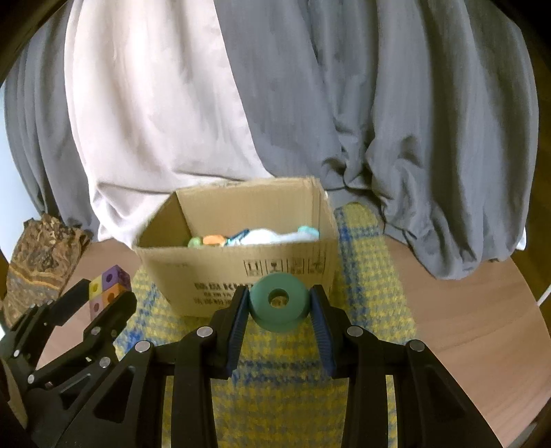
Seen from the camera, the spot at 128,158 lies at a depth of 12.9 inches.
The estimated depth of the spot at 130,314 from the camera is 4.7 inches.
Checking the spot at 308,58 against the spot at 418,136, the farther from the camera turns out to be the spot at 418,136.
In this image, the depth of the spot at 263,326 is roughly 4.4 inches.
From the lens, the spot at 339,327 is about 3.1 inches away.
The spot at 276,223 appears at a camera distance of 14.1 inches.
